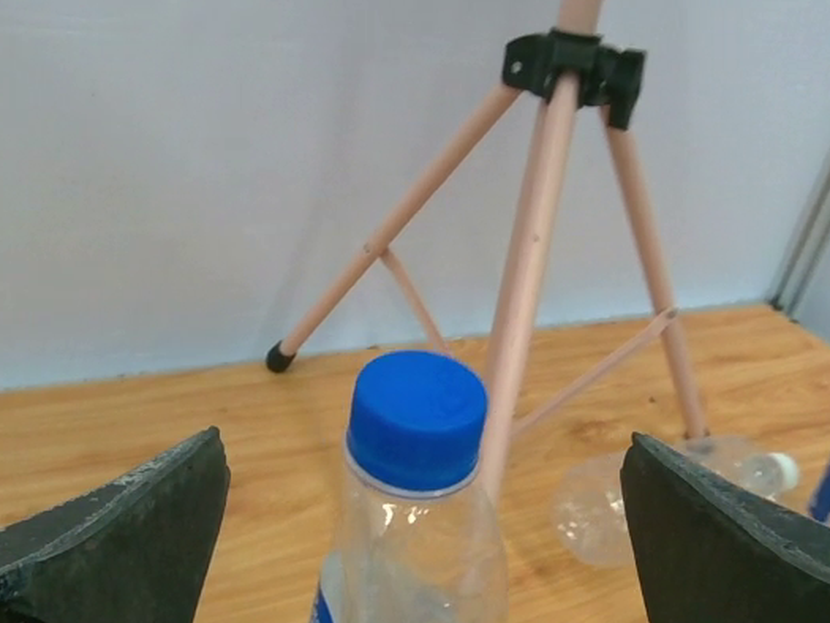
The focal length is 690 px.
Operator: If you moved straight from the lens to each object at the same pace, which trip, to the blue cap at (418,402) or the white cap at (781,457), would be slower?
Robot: the white cap
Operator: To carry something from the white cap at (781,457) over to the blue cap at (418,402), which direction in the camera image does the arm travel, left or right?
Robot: left
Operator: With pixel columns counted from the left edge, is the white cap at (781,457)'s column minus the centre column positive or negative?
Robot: positive
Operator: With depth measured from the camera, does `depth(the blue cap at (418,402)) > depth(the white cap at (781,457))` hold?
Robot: no
